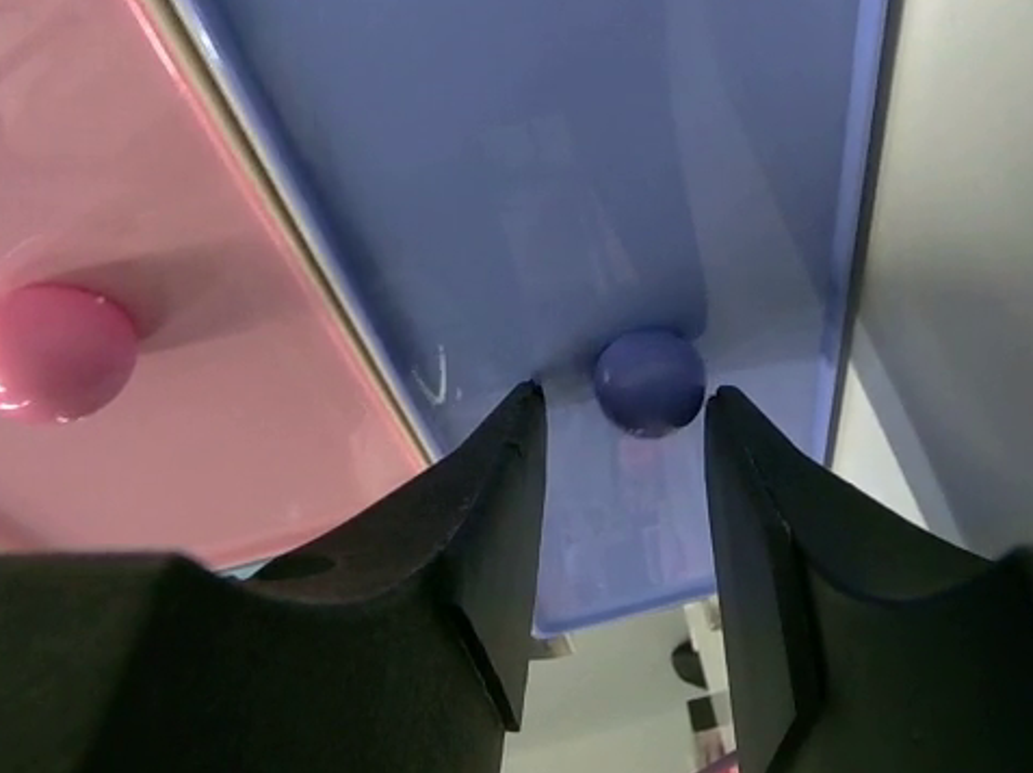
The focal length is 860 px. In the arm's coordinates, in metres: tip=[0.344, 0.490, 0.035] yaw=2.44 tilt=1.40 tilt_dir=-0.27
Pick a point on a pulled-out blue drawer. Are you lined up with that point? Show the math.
Pulled-out blue drawer: pixel (535, 7)
Going straight down, the gripper lands at: (625, 400)
Gap right in the picture ~ -0.035 m
Gap up in the picture ~ 0.066 m
Picture right, in the arm's axes = (cos(yaw), sin(yaw)) = (cos(2.44), sin(2.44)) = (-0.764, 0.645)
Picture up, in the arm's axes = (-sin(yaw), cos(yaw)) = (-0.645, -0.764)
Move = gap right * picture right + gap up * picture up = -0.035 * (-0.764, 0.645) + 0.066 * (-0.645, -0.764) = (-0.016, -0.073) m
New position = tip + move = (0.344, 0.490) + (-0.016, -0.073) = (0.328, 0.417) m
Length of the move = sqrt((-0.016)**2 + (-0.073)**2) = 0.075 m
Lined up (within 0.02 m)? 0.075 >= 0.02, so no
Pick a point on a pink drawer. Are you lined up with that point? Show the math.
Pink drawer: pixel (89, 169)
Going straight down, the gripper lands at: (625, 400)
Gap right in the picture ~ -0.031 m
Gap up in the picture ~ 0.057 m
Picture right, in the arm's axes = (cos(yaw), sin(yaw)) = (cos(2.44), sin(2.44)) = (-0.764, 0.645)
Picture up, in the arm's axes = (-sin(yaw), cos(yaw)) = (-0.645, -0.764)
Move = gap right * picture right + gap up * picture up = -0.031 * (-0.764, 0.645) + 0.057 * (-0.645, -0.764) = (-0.013, -0.064) m
New position = tip + move = (0.344, 0.490) + (-0.013, -0.064) = (0.331, 0.426) m
Length of the move = sqrt((-0.013)**2 + (-0.064)**2) = 0.065 m
Lined up (within 0.02 m)? 0.065 >= 0.02, so no
